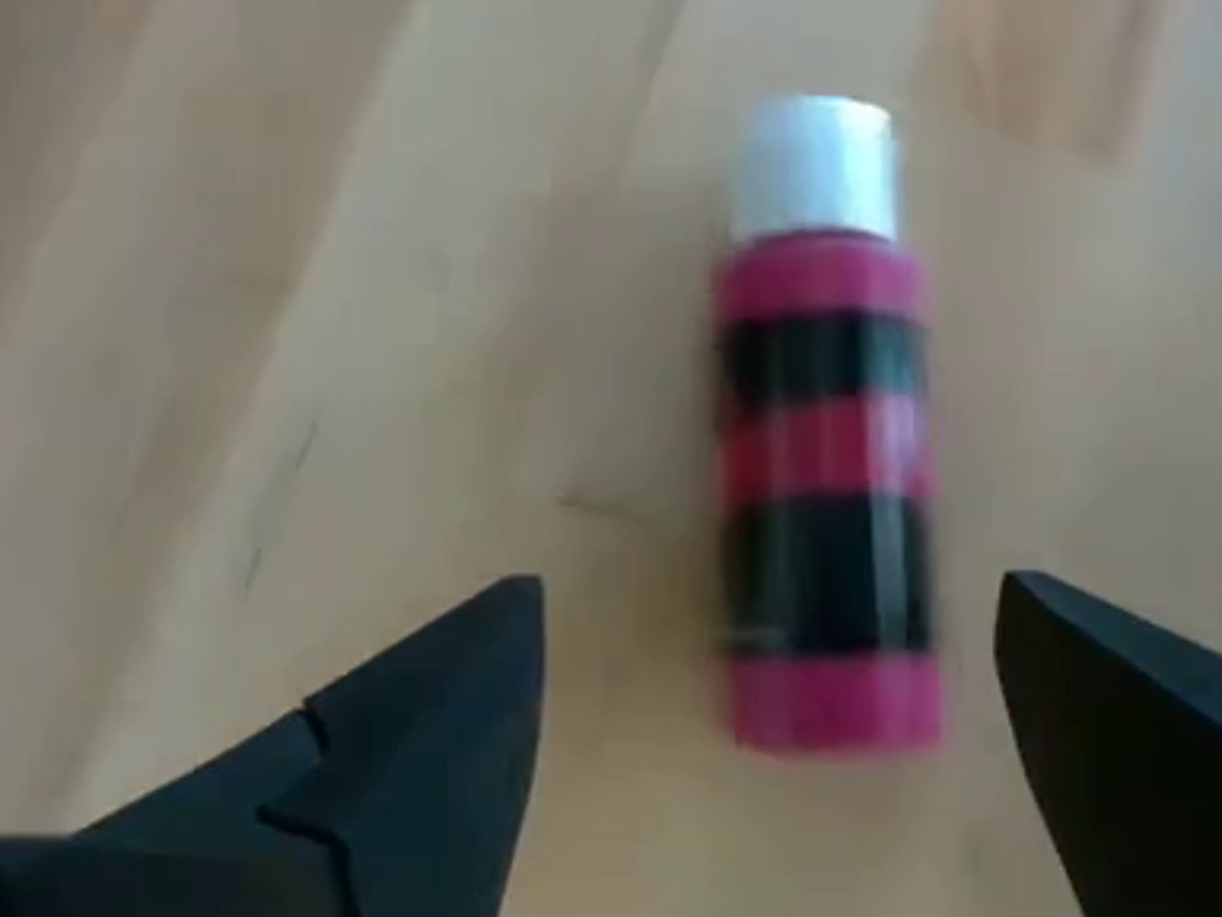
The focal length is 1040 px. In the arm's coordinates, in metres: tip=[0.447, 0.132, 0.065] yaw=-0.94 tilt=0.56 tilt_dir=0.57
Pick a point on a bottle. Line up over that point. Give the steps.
Bottle: at (825, 476)
Going straight down, the gripper lands at: (762, 632)
Error right in the picture ≈ 0.009 m
Error up in the picture ≈ 0.022 m
Picture right, in the arm's axes = (cos(yaw), sin(yaw)) = (cos(-0.94), sin(-0.94)) = (0.590, -0.808)
Picture up, in the arm's axes = (-sin(yaw), cos(yaw)) = (0.808, 0.590)
Move = error right * picture right + error up * picture up = 0.009 * (0.590, -0.808) + 0.022 * (0.808, 0.590) = (0.023, 0.006) m
New position = tip + move = (0.447, 0.132) + (0.023, 0.006) = (0.470, 0.138) m
Distance to move = sqrt(0.023^2 + 0.006^2) = 0.024 m
Lined up before the move (within 0.02 m)? 0.024 >= 0.02, so no
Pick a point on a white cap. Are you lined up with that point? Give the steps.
White cap: at (813, 176)
Going straight down, the gripper lands at: (762, 632)
Error right in the picture ≈ 0.008 m
Error up in the picture ≈ 0.070 m
Picture right, in the arm's axes = (cos(yaw), sin(yaw)) = (cos(-0.94), sin(-0.94)) = (0.590, -0.808)
Picture up, in the arm's axes = (-sin(yaw), cos(yaw)) = (0.808, 0.590)
Move = error right * picture right + error up * picture up = 0.008 * (0.590, -0.808) + 0.070 * (0.808, 0.590) = (0.061, 0.035) m
New position = tip + move = (0.447, 0.132) + (0.061, 0.035) = (0.508, 0.167) m
Distance to move = sqrt(0.061^2 + 0.035^2) = 0.070 m
Lined up (within 0.02 m)? 0.070 >= 0.02, so no
